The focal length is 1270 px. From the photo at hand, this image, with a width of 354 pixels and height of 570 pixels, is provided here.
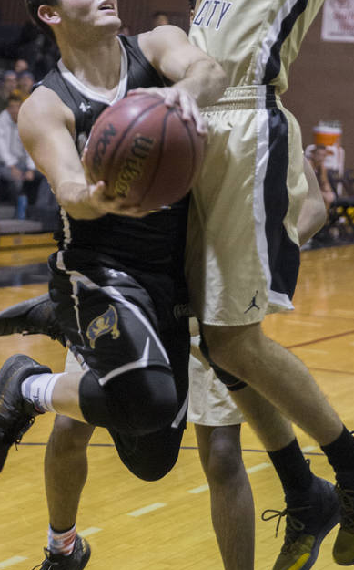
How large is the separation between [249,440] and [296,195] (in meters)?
3.21

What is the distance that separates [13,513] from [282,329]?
4668 millimetres

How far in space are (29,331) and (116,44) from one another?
1.07 m

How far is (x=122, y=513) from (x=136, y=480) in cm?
55

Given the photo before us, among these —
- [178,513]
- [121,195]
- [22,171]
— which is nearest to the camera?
[121,195]

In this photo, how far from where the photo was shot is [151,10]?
2080 centimetres

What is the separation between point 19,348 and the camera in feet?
27.8

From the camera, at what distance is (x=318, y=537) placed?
3660 millimetres

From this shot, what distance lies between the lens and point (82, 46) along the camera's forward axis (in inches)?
134

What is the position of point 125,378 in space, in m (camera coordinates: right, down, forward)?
(-0.13, 0.23, 3.20)

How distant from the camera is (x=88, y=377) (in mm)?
3315

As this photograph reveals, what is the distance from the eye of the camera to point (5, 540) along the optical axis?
4786 mm

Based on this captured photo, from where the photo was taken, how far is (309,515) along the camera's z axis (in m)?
3.65

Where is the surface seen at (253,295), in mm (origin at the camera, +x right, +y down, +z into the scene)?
(198, 26, 3301)

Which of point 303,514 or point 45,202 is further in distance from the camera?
point 45,202

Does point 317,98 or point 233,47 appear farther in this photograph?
point 317,98

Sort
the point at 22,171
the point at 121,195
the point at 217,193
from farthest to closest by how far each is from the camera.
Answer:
the point at 22,171 > the point at 217,193 > the point at 121,195

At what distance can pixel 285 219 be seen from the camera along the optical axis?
3.41m

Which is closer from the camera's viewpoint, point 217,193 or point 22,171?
point 217,193

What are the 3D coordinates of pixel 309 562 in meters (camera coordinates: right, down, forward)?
(0.38, 0.78, 3.65)

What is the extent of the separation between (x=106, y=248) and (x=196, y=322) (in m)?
0.47

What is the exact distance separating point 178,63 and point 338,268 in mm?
10093

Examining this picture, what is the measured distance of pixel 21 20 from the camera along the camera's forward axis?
19.9 meters
